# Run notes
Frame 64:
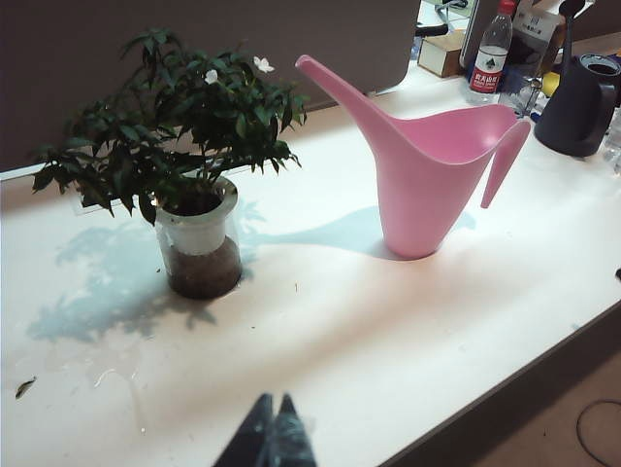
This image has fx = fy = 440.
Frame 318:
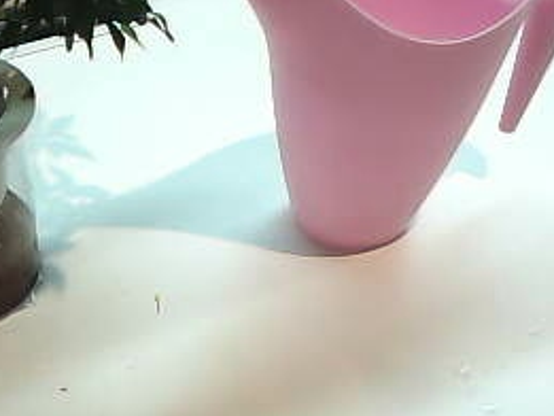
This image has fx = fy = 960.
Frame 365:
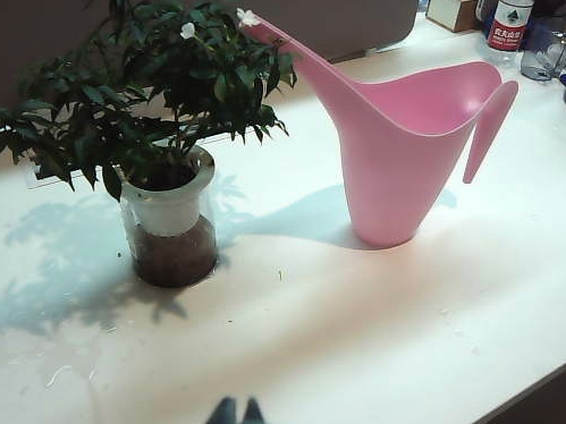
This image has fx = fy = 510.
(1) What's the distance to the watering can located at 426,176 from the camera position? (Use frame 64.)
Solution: ~549 mm
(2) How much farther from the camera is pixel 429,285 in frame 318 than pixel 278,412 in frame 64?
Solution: 180 mm
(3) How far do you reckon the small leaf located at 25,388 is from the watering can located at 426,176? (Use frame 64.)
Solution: ~523 mm
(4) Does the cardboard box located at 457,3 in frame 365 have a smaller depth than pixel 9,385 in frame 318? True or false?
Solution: false
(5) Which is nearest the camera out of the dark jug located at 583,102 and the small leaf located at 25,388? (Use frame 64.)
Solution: the small leaf
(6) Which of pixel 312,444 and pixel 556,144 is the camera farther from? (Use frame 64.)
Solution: pixel 556,144
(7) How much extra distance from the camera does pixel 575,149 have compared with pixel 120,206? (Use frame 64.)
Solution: ~206 mm
